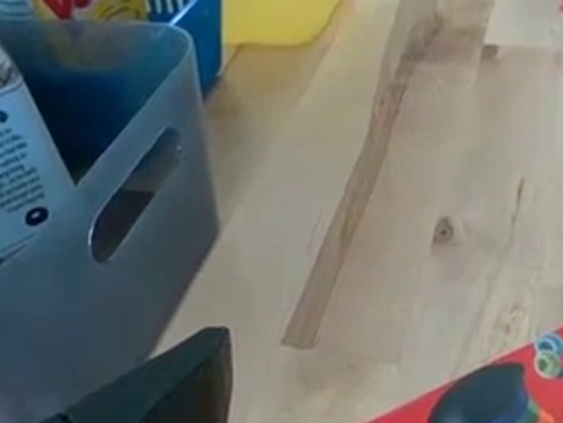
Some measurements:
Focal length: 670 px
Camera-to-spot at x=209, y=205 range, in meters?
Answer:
0.275m
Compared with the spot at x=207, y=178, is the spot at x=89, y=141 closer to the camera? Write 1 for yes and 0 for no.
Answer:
0
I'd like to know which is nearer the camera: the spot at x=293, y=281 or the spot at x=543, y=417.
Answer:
the spot at x=543, y=417
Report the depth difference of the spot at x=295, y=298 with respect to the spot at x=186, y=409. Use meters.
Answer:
0.169m
